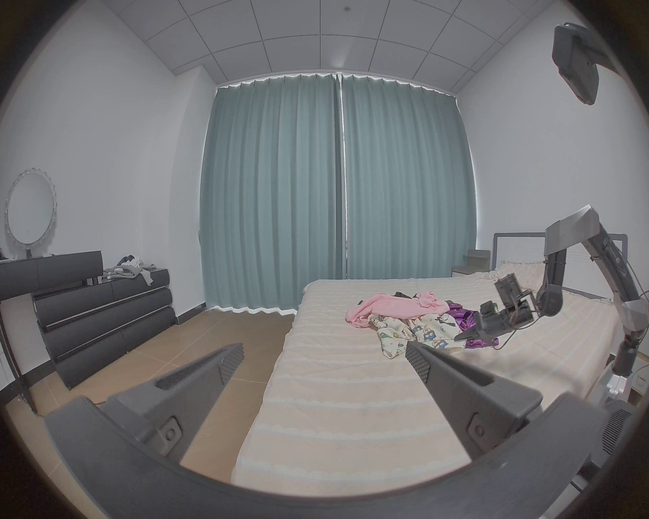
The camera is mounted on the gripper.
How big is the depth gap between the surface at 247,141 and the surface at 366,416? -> 4.5 ft.
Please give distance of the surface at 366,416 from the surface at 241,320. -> 5.5 ft.
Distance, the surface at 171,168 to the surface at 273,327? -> 5.9 ft.
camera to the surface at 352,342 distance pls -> 1.8 ft.
